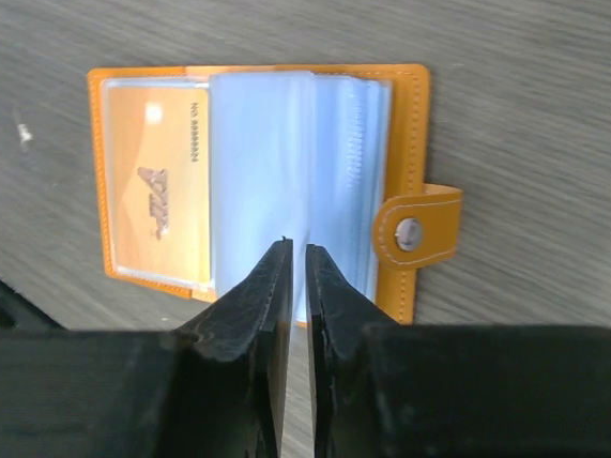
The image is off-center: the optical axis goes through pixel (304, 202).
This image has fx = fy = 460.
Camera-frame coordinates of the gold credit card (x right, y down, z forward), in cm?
-6.4, -3.9, 20.0
